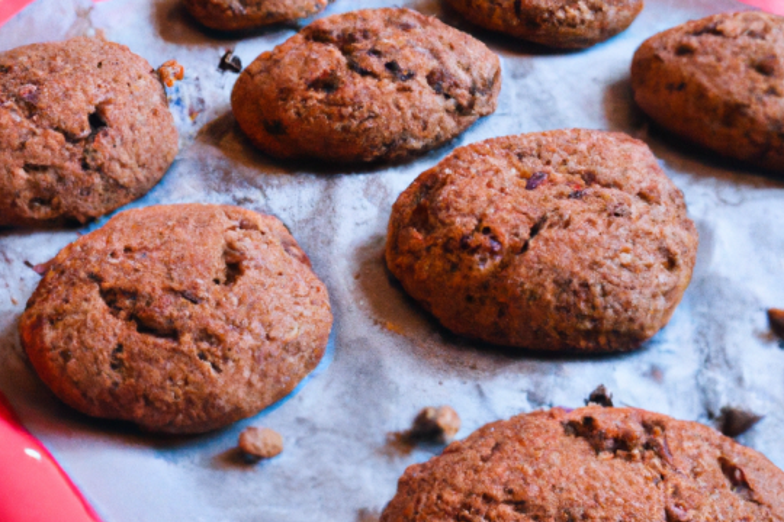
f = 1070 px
**Question:** Report the depth value at the cookie @ (546,242). Use cm. Format: JSON
**Answer:** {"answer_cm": 21.3}

**Question:** Is the scattered crumb @ (434,425) in excess of 43 cm from the lens? Format: JSON
**Answer:** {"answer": false}

**Question:** From the camera, how far is the point at (446,138) (cm)? Format: JSON
**Answer:** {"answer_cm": 25.1}

**Question:** Between the point at (444,384) and the point at (373,170), which is at greater depth? Format: JSON
**Answer:** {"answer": "point at (373,170)"}

**Question:** Find the depth of the point at (344,366). Use cm. Format: JSON
**Answer:** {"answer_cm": 21.8}

**Question:** How much distance lies between the point at (444,384) and the scattered crumb @ (434,425), point to point (cm)? Format: JSON
**Answer:** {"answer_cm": 1.3}

